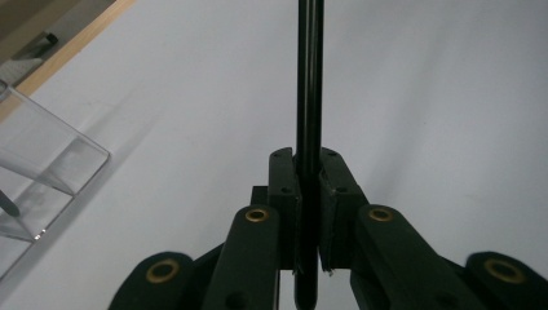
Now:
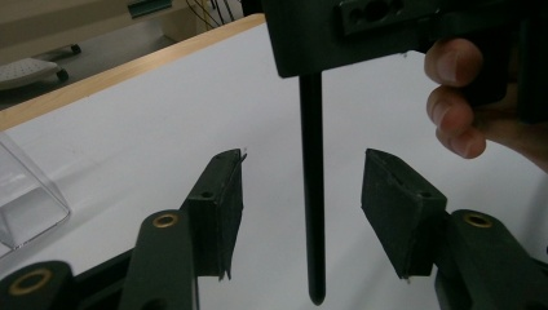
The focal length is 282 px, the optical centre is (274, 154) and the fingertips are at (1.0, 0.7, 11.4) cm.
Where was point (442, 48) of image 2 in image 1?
out of view
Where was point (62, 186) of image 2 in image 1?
[93, 135]
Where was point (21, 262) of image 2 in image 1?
[84, 208]
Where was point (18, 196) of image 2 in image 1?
[59, 152]
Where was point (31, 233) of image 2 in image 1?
[84, 179]
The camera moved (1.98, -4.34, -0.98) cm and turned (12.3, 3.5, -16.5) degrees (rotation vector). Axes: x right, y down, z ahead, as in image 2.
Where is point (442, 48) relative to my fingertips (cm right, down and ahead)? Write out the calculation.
Same point in image 1: out of view, so can't triangulate
Depth ≈ 10.7 cm
Right of the camera = (x − centre x) × depth ÷ focal length = (442 − 274) × 10.7 ÷ 282 = 6.4 cm
Down from the camera = (y − centre y) × depth ÷ focal length = (48 − 154) × 10.7 ÷ 282 = -4.0 cm
From the fingertips = (right, down, depth) − fingertips = (6.4, -4.0, 10.7) − (1.0, 0.7, 11.4) = (5.4, -4.7, -0.7) cm
Would closing now pinch that exact spot? no
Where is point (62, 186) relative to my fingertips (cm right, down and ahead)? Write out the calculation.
Same point in image 1: (93, 135)
Lens distortion: small
With the camera's turn undone = (93, 135) rotated by (-12.3, -3.5, 16.5) degrees = (75, 140)
Shift in y = 140 − 186 = -46 px
Pixels from centre = 140 − 154 = -14 px
Depth = (focal length × move down − pixels from centre × move ahead) ÷ shift = (282 × (-4.34) − (-14) × (-0.98)) ÷ (-46) = (-1223.88 − 13.72) ÷ (-46) = -1237.6 ÷ (-46) = 26.9 cm
Right of the camera ≈ -20.5 cm
Down from the camera ≈ 3.1 cm
From the fingertips = (right, down, depth) − fingertips = (-20.5, 3.1, 26.9) − (1.0, 0.7, 11.4) = (-21.5, 2.4, 15.5) cm
Would closing now pinch that exact spot? no
